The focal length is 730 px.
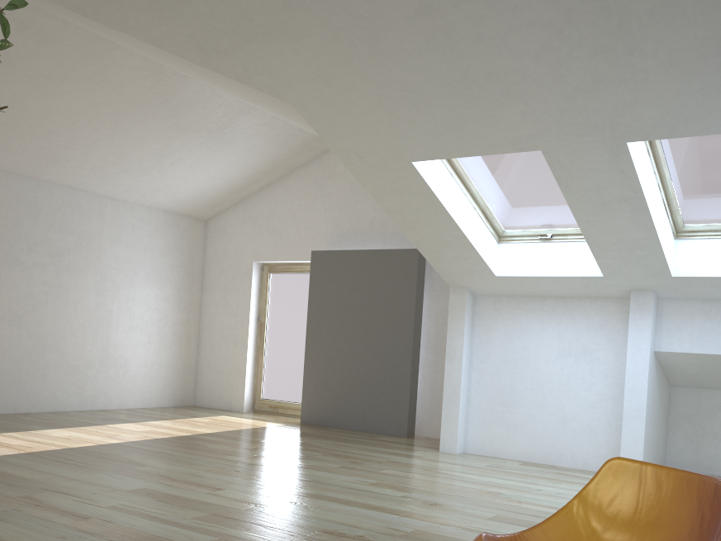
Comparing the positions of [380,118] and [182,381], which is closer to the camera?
[380,118]

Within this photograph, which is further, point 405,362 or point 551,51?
point 405,362

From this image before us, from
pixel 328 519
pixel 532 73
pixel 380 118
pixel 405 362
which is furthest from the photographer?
pixel 405 362

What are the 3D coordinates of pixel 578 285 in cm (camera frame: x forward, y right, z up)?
(680, 204, -14)

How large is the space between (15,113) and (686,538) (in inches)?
299

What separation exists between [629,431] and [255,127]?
18.2 ft

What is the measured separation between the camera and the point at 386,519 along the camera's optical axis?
4297 mm

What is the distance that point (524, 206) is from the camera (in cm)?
660

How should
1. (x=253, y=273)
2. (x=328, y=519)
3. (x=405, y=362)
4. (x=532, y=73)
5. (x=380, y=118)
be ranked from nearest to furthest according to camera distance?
(x=328, y=519) → (x=532, y=73) → (x=380, y=118) → (x=405, y=362) → (x=253, y=273)

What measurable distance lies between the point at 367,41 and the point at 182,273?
267 inches

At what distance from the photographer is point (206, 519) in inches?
160

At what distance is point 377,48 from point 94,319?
6303 mm

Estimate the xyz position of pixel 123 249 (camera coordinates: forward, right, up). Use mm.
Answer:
(9976, -3137, 258)

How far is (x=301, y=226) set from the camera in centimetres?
1017

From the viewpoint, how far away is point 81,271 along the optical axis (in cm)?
944

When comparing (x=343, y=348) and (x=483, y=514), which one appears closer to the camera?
(x=483, y=514)

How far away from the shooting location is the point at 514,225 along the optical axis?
22.8ft

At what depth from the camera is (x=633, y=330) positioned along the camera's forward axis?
6518 millimetres

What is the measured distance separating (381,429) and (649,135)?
5.09 meters

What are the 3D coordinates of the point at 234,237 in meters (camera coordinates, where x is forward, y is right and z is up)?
(10.86, -1.83, 0.47)

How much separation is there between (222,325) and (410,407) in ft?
11.6

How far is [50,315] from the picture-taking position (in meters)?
9.08

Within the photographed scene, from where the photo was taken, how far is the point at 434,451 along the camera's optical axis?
7445 millimetres
